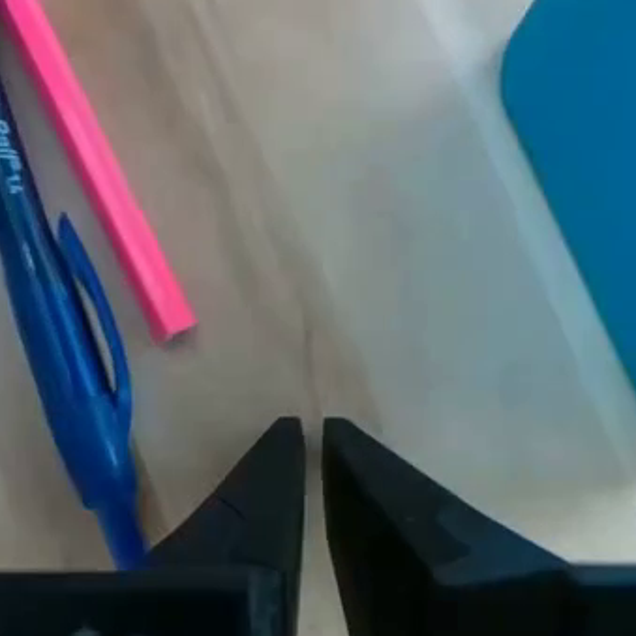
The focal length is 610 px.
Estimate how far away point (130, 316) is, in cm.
10.9
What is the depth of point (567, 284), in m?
0.131
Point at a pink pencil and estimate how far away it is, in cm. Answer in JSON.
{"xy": [66, 102], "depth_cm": 10.8}
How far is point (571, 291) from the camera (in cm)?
13.1
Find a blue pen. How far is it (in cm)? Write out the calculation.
Location: (45, 261)
Edge pixels: (8, 288), (89, 262)
Size in pixels = sqrt((89 - 8)^2 + (288 - 262)^2) = 85 px
Actual size: about 1.4 cm
Depth = focal length * actual size / size in pixels = 610 * 1.4 / 85 = 10.0 cm
